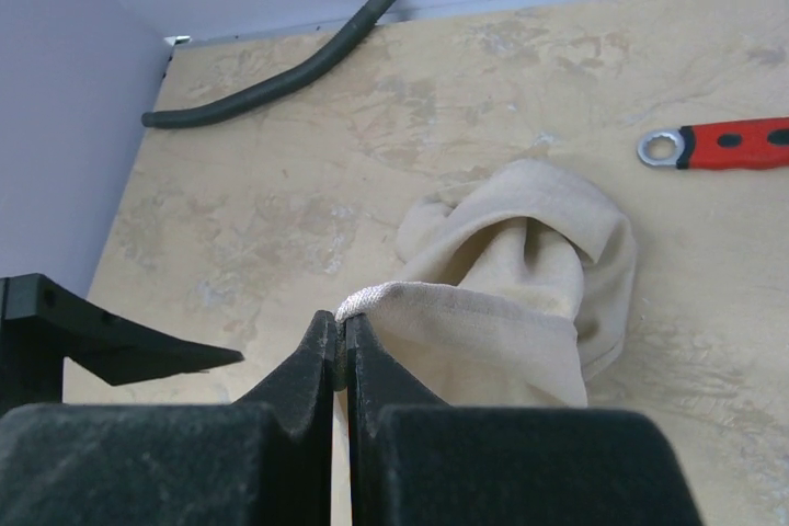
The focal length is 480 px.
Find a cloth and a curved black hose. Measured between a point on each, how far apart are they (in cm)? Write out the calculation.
Cloth: at (503, 249), depth ≈ 32.2 cm
Curved black hose: at (297, 77), depth ≈ 55.2 cm
Gap in the image plane ≈ 26.6 cm
Depth gap = 55.2 − 32.2 = 23.0 cm
Total distance = √(gap in the image plane² + depth gap²) = √(26.6² + 23.0²) = 35.2 cm
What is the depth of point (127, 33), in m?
0.704
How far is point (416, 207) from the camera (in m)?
0.428
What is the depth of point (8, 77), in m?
0.583
